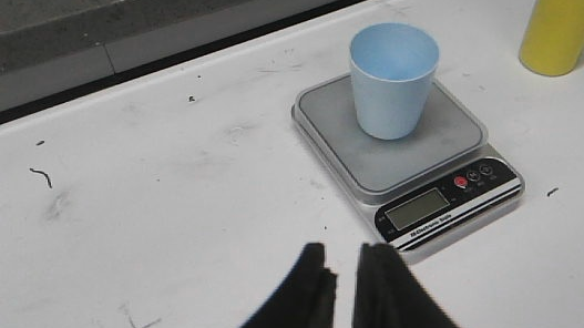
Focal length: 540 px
In order to be centred horizontally, the cup at pixel (392, 54) would have to be shifted to the left.
The cup at pixel (392, 54) is the target; the vertical direction the scale at pixel (424, 187) needs to travel in the image is up.
